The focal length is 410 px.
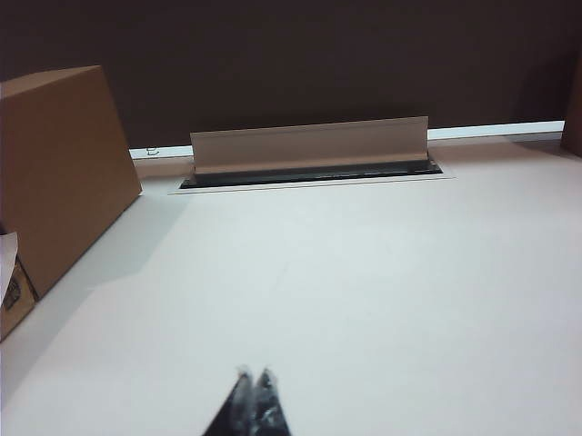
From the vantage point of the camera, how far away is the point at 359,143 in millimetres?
657

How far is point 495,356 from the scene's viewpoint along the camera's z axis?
28.9 centimetres

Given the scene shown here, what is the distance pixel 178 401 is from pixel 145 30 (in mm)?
545

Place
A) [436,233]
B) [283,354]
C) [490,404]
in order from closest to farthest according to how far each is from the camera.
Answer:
[490,404]
[283,354]
[436,233]

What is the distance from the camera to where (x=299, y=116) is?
26.65 inches

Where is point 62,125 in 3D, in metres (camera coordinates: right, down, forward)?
(-0.241, -0.094, 0.428)

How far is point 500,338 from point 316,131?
1.415 ft

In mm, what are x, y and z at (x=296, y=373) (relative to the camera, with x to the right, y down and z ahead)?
(0, 109, 288)

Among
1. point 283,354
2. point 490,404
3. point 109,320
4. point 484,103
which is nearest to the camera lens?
point 490,404

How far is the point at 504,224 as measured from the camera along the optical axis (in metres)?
0.444

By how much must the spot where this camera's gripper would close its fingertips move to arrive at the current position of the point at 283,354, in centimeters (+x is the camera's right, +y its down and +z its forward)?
(-0.1, 6.5, 20.9)

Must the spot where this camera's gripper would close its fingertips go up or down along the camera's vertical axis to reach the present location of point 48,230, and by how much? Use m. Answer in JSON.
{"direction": "up", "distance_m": 0.024}

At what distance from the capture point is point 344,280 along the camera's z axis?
37.9cm

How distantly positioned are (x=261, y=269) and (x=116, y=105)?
442mm

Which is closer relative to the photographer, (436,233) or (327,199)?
(436,233)

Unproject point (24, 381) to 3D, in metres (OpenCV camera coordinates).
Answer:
(-0.198, 0.121, 0.301)

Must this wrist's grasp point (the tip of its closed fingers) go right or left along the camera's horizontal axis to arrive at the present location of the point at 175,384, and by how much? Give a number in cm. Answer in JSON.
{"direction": "left", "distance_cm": 7.5}

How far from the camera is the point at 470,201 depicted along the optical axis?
0.497 meters

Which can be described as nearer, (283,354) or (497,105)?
(283,354)

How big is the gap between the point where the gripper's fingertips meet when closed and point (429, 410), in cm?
20.3

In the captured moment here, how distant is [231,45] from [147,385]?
0.502 meters

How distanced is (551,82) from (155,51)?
60.7 centimetres

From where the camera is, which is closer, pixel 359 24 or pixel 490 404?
pixel 490 404

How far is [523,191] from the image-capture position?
511mm

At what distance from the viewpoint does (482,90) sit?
64.8cm

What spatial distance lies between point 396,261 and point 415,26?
38.6 centimetres

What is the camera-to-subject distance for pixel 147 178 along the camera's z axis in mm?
651
